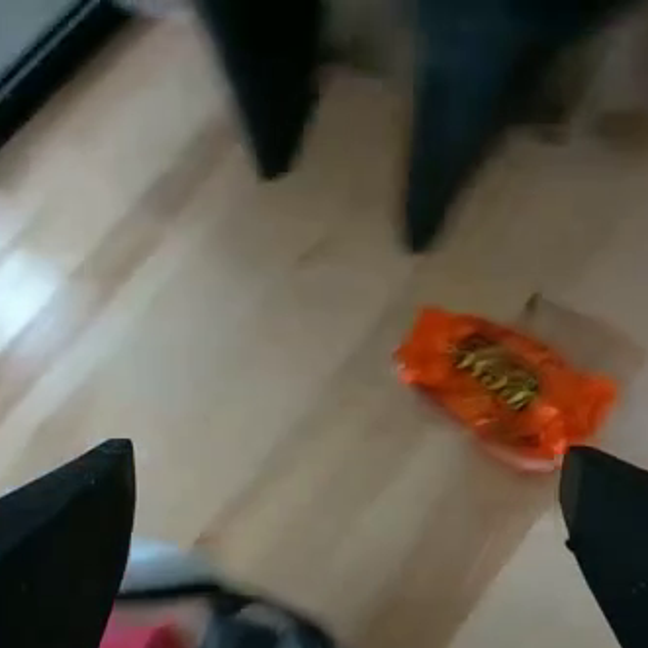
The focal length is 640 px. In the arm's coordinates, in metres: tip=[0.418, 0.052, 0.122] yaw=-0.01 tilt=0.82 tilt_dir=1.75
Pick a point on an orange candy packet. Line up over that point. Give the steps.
Orange candy packet: pixel (533, 404)
Where the gripper would land: (398, 566)
Offset right in the picture ≈ 0.050 m
Offset up in the picture ≈ 0.048 m
Picture right, in the arm's axes = (cos(yaw), sin(yaw)) = (cos(-0.01), sin(-0.01)) = (1.000, -0.010)
Picture up, in the arm's axes = (-sin(yaw), cos(yaw)) = (0.010, 1.000)
Move = offset right × picture right + offset up × picture up = 0.050 × (1.000, -0.010) + 0.048 × (0.010, 1.000) = (0.050, 0.048) m
Target = tip + move = (0.418, 0.052) + (0.050, 0.048) = (0.468, 0.100) m
Length of the move = √(0.050² + 0.048²) = 0.069 m
Lined up before the move (within 0.02 m)? 0.069 ≥ 0.02, so no
